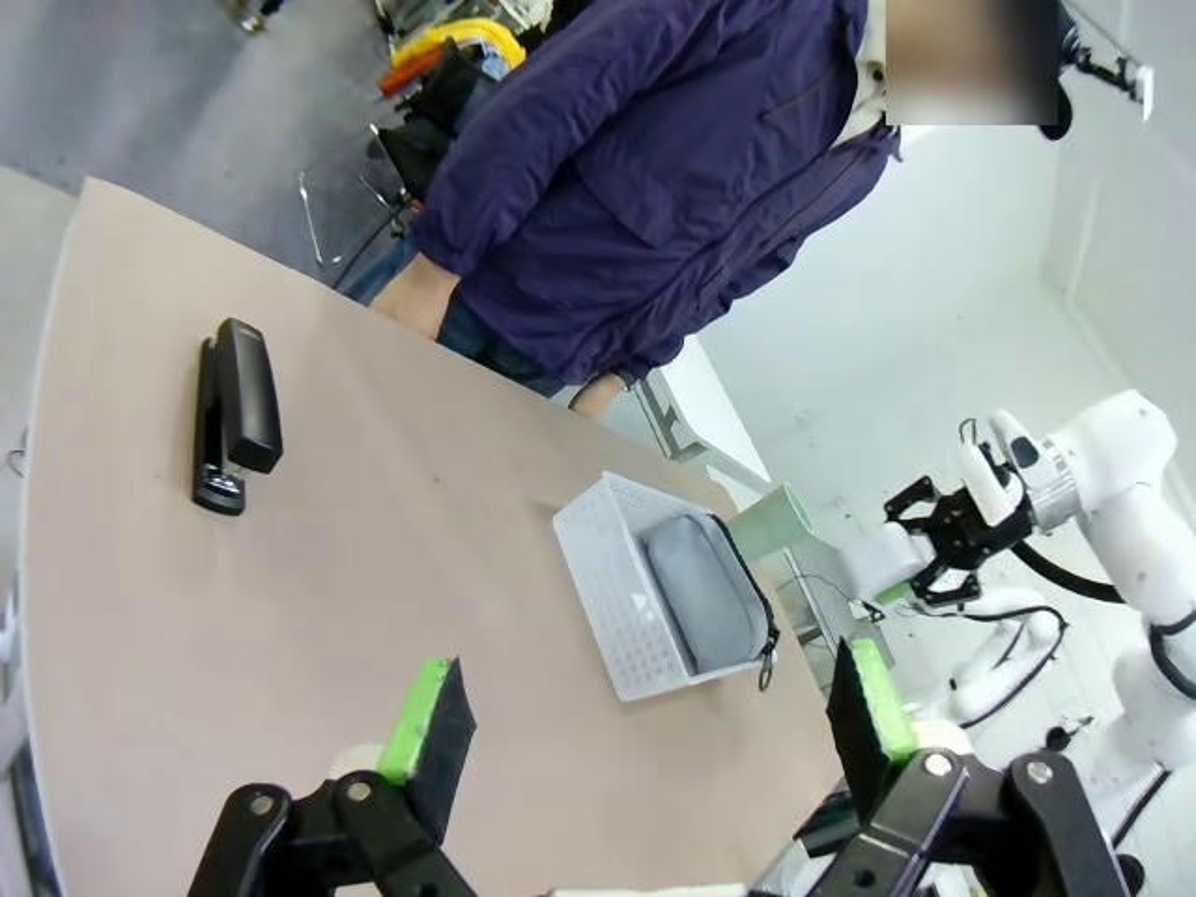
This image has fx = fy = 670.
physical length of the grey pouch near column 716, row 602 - 188 mm
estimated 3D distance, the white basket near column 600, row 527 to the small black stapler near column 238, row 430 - 374 mm
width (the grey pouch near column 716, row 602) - 99 mm
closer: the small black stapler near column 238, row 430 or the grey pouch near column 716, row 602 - the small black stapler
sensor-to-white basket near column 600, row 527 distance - 631 mm
